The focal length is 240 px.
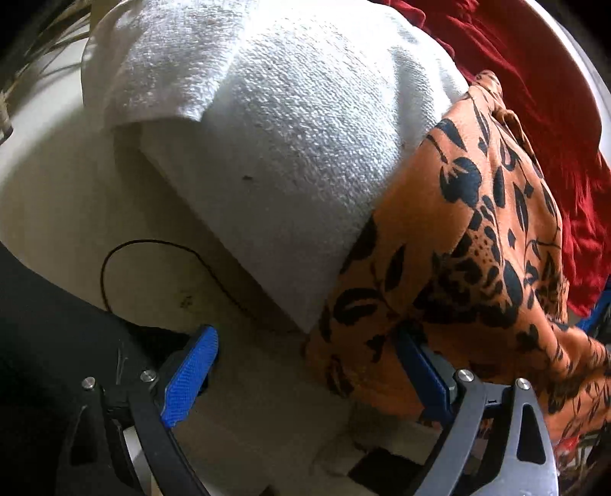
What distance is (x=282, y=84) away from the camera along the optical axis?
0.289 ft

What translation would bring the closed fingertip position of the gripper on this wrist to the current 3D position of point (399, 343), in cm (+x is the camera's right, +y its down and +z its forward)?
(4.7, 0.5, -2.6)

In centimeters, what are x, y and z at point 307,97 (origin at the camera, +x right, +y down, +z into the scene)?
(0.1, -7.8, 9.1)

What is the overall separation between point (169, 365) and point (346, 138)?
0.124 m

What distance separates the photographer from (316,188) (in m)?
0.101

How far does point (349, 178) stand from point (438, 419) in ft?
0.350

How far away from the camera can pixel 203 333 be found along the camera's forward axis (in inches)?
4.28

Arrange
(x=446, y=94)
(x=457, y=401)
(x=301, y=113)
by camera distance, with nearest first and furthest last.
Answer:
(x=457, y=401)
(x=301, y=113)
(x=446, y=94)

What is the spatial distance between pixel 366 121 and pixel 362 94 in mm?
18

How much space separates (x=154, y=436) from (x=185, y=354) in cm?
4.7

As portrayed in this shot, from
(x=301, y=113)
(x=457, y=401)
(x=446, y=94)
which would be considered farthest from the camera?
(x=446, y=94)

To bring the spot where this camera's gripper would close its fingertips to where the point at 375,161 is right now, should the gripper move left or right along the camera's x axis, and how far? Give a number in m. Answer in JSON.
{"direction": "right", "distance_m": 0.034}

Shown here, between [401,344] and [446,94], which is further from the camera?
[446,94]

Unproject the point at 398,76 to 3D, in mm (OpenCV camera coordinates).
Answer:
(60, -120, 106)

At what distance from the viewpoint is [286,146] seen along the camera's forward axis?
96 millimetres

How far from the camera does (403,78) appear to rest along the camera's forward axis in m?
0.106

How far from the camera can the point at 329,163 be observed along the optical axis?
0.321 ft

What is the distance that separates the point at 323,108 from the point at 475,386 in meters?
0.135

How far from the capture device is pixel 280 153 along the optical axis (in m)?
0.097

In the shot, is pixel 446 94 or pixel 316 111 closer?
pixel 316 111

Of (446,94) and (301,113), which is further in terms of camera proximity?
(446,94)

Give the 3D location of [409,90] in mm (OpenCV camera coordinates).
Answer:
(65, -108, 106)

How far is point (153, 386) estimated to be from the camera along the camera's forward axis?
0.061 metres

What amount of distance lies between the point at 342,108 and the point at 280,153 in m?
0.039

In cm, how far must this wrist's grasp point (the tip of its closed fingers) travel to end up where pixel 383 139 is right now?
10.8

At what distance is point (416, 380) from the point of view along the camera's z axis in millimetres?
86
